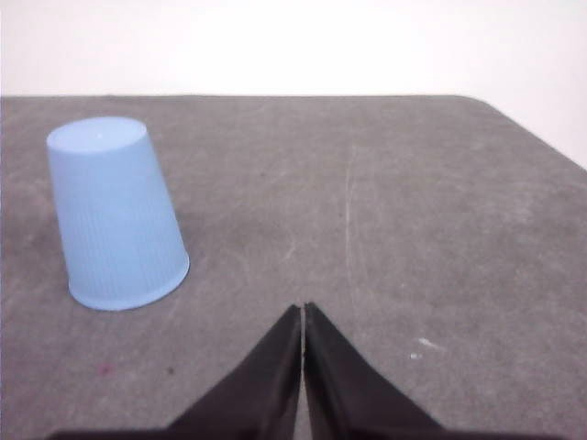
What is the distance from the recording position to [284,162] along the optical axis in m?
0.48

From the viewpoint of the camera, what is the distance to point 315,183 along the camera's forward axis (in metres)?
0.43

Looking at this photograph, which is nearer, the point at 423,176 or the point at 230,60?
the point at 423,176

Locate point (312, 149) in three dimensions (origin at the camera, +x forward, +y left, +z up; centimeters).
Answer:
(50.9, -1.3, 8.5)

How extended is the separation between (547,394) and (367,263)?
0.14 metres

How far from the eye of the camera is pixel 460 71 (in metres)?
0.69

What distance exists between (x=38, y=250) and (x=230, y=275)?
156 millimetres

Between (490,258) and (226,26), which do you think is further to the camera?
(226,26)

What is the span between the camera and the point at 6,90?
648 millimetres

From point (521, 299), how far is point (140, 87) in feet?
2.01

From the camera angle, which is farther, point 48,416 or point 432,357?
point 432,357

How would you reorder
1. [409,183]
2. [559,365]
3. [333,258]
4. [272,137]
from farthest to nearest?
1. [272,137]
2. [409,183]
3. [333,258]
4. [559,365]

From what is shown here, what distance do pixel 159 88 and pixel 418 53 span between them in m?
0.42

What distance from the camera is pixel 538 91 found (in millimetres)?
710

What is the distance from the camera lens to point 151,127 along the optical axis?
21.78 inches

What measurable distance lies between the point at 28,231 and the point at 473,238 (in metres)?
0.38

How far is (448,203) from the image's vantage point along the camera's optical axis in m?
0.41

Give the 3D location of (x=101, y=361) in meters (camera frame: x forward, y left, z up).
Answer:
(0.244, 0.117, -0.084)

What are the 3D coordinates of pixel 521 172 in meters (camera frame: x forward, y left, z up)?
(0.469, -0.247, 0.052)

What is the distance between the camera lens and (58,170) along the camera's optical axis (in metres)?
0.24

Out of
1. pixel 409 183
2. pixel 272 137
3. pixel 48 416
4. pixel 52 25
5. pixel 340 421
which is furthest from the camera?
pixel 52 25

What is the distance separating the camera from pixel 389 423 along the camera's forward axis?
67mm

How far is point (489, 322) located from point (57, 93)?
2.265ft
